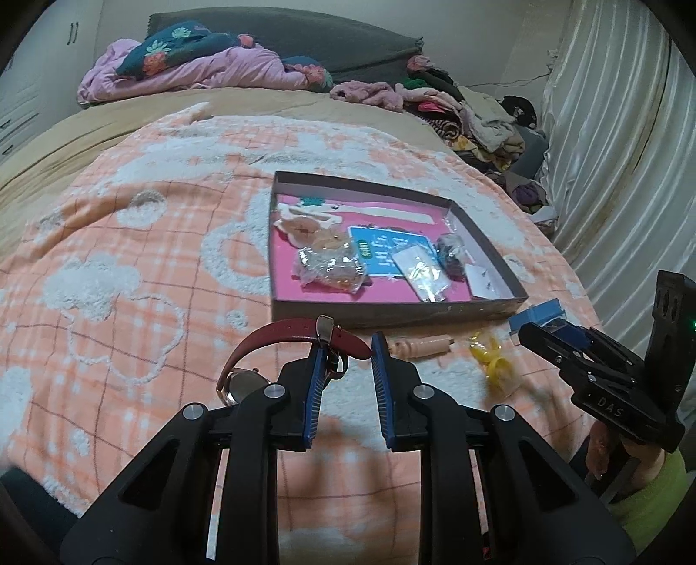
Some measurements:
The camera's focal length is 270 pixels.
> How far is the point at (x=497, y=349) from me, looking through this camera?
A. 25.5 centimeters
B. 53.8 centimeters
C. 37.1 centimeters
A
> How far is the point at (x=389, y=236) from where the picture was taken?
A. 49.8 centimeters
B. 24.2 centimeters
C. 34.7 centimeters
C
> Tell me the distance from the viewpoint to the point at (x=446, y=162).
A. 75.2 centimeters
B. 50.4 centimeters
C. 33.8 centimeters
A
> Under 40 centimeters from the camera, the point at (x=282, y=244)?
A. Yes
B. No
A
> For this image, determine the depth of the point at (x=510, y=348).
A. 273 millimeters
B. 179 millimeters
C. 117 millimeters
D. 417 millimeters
A
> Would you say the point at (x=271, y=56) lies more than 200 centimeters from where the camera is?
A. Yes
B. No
B
